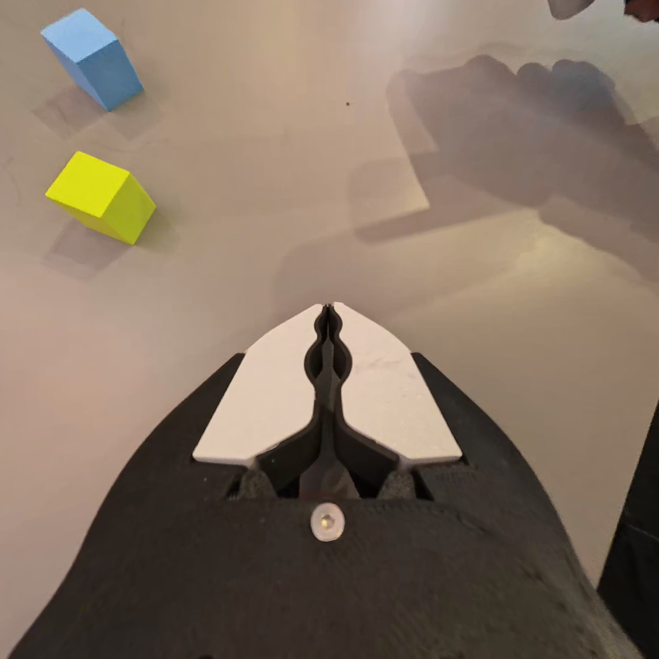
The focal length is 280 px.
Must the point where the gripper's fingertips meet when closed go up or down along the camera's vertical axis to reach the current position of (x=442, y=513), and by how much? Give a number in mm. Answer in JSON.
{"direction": "down", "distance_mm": 44}

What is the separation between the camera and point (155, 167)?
155 mm

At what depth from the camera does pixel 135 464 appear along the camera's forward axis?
2.43 inches

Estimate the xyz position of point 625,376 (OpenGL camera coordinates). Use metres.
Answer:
(0.175, -0.028, -0.163)

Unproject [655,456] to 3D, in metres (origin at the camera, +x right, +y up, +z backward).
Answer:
(0.195, -0.076, -0.166)

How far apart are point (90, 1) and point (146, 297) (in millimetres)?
194

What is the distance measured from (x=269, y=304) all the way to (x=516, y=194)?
17.3cm

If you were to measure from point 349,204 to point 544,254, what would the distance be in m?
0.127

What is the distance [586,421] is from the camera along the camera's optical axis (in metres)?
0.155

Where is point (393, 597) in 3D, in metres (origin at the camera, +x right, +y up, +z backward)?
(0.009, -0.040, -0.041)

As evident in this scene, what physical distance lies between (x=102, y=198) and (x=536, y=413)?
0.788 feet

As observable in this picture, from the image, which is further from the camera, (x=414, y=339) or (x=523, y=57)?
(x=523, y=57)

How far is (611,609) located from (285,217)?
27.7 cm

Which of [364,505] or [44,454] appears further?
[44,454]

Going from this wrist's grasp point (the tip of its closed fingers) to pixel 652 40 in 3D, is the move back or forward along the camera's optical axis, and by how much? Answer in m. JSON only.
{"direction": "forward", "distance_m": 0.081}

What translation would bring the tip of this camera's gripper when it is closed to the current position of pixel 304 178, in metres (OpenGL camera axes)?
(-0.015, 0.080, -0.022)

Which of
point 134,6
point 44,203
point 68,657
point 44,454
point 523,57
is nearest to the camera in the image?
point 68,657

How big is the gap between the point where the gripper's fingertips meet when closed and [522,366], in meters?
0.115

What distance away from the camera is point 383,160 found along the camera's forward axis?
0.173m

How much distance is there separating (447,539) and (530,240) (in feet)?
0.623

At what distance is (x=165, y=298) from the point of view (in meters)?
0.142

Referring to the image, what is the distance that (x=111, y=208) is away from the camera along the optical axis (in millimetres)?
124

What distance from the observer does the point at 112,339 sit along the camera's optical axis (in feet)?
0.444

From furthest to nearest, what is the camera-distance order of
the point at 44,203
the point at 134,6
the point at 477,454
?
the point at 134,6, the point at 44,203, the point at 477,454

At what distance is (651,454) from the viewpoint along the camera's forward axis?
165mm

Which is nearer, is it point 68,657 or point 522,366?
point 68,657

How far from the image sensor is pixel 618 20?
8.81 inches
